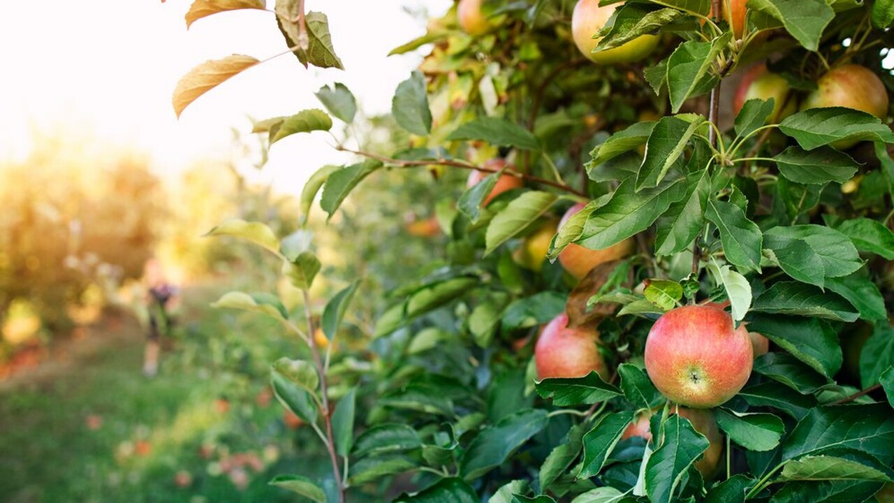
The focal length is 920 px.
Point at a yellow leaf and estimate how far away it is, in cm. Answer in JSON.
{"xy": [207, 78], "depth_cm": 72.0}
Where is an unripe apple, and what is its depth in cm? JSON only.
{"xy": [698, 356], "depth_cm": 63.9}
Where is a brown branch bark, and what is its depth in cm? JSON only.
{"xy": [459, 165], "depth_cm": 85.8}
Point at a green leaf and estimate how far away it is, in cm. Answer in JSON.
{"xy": [628, 213], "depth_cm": 64.1}
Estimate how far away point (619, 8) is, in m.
0.636
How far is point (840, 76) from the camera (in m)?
0.774
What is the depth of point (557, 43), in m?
1.104
